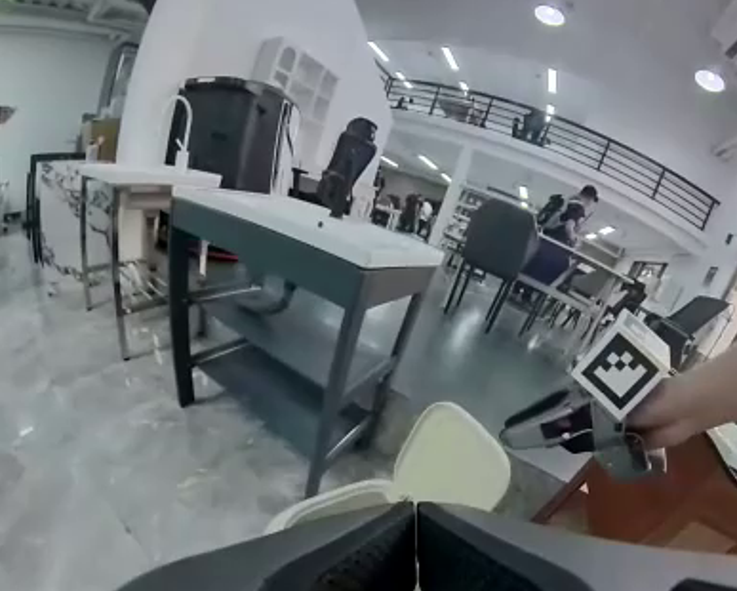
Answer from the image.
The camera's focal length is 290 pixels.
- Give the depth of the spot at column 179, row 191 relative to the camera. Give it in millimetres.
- The spot at column 179, row 191 sits about 772 millimetres away.
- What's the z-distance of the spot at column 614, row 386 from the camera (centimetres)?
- Estimated at 19.1 centimetres.
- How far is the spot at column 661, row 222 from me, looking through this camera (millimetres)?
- I'd estimate 4085 millimetres.
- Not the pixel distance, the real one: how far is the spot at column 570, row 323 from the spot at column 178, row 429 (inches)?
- 147.6 inches or so.
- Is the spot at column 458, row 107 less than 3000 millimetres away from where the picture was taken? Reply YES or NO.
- NO
